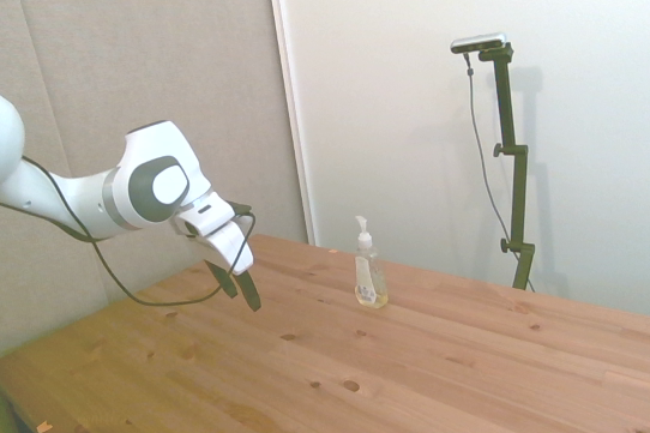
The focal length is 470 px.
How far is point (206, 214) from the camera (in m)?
0.72
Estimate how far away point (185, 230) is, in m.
0.75
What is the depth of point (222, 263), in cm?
76.0
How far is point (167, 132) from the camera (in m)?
0.71
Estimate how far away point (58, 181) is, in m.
0.66
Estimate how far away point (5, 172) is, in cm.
49.8
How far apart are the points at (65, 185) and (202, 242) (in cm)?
22.6
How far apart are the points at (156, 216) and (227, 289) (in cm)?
26.8
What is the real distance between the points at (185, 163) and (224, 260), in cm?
16.3
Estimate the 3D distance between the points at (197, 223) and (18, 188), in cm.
23.2
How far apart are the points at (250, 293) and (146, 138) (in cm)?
30.1
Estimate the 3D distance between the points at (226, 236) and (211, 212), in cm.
4.3
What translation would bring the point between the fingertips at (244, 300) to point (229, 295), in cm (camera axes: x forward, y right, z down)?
2.6, -3.1, -0.2
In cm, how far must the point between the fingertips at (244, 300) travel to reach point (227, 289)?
4.4
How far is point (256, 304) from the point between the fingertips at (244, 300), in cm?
4.9
